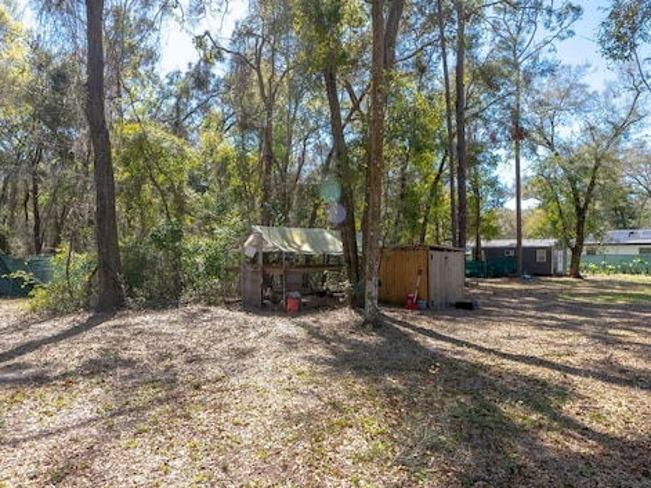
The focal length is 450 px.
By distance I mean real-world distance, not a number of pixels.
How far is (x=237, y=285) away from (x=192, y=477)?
369 inches

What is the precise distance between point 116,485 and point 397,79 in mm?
10202

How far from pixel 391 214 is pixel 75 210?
10.9m

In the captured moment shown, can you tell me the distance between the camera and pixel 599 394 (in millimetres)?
4434

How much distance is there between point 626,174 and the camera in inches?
1541

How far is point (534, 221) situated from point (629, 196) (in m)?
8.30

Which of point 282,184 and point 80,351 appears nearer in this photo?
point 80,351

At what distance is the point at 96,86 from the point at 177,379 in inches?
304

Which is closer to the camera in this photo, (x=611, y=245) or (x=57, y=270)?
(x=57, y=270)

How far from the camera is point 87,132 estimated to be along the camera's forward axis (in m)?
12.7

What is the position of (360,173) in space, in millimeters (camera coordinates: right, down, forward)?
(802, -1593, 10268)

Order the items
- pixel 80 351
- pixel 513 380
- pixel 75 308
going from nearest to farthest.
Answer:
pixel 513 380
pixel 80 351
pixel 75 308

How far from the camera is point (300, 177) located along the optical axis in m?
21.1

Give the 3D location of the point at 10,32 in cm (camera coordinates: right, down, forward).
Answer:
(-1117, -751, 1684)

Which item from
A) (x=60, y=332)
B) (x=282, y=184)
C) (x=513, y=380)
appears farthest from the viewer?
(x=282, y=184)

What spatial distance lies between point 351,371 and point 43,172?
877 inches

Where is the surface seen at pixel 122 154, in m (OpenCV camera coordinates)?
(-5.77, -2.56, 13.27)

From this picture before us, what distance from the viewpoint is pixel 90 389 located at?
4.89 m

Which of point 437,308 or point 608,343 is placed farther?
point 437,308

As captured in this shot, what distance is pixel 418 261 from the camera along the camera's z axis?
1112 cm

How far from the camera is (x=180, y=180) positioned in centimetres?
1457

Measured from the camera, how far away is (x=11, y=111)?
19669 mm

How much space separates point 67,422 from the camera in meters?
4.01
